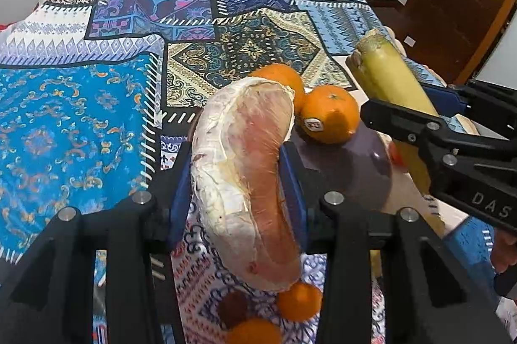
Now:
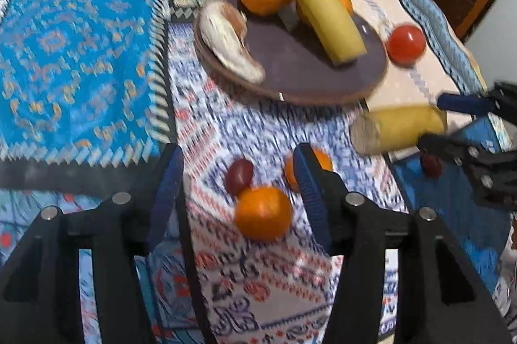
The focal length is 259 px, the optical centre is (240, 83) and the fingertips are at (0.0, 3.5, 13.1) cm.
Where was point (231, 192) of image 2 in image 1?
[225, 319]
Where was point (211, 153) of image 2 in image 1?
[206, 285]
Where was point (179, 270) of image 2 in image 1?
out of view
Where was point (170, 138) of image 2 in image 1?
[164, 274]
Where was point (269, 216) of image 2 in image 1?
[260, 341]
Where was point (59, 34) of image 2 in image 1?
[45, 132]
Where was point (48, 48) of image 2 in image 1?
[34, 149]
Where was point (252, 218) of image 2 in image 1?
[244, 343]
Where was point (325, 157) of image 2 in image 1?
[316, 289]
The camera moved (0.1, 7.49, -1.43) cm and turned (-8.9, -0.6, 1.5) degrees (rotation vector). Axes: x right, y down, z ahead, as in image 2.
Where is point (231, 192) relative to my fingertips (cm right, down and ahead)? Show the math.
Match in image 1: (225, 319)
Lens distortion: too large to triangulate
Depth ≈ 16.2 cm
Right of the camera ≈ -0.5 cm
Down from the camera ≈ 7.3 cm
Offset = (right, down, depth) - fingertips = (-0.5, 7.3, 16.2) - (0.0, 3.5, 13.1) = (-0.5, 3.8, 3.1) cm
Would closing now pinch that exact spot? no
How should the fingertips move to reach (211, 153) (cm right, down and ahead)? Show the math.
Match in image 1: (206, 285)
Lens distortion: too large to triangulate
Depth ≈ 18.5 cm
Right of the camera ≈ -2.1 cm
Down from the camera ≈ 5.2 cm
Offset = (right, down, depth) - fingertips = (-2.1, 5.2, 18.5) - (0.0, 3.5, 13.1) = (-2.1, 1.7, 5.4) cm
Would closing now pinch that exact spot? no
